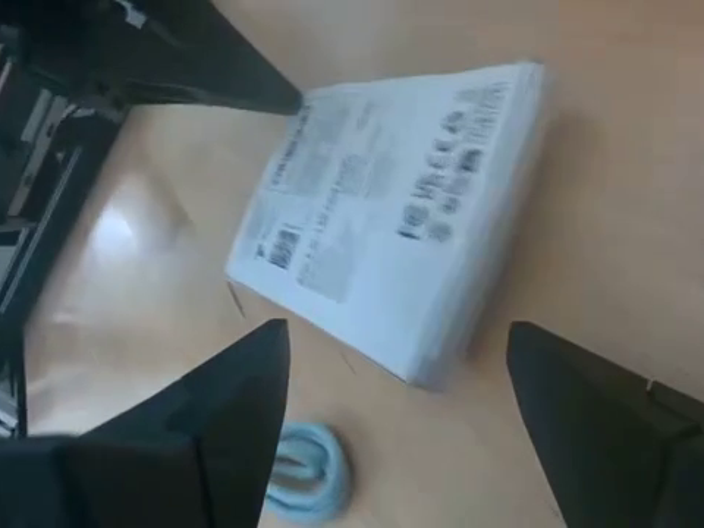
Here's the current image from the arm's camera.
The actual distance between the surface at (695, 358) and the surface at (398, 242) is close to 7.9 cm.
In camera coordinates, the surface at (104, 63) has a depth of 17.0 cm.
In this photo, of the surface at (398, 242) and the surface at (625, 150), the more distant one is the surface at (398, 242).
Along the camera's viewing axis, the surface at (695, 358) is 9.1 cm out.
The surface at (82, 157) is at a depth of 42.8 cm.
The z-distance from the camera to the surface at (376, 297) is 14.3 cm.
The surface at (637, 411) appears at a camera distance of 6.4 cm.
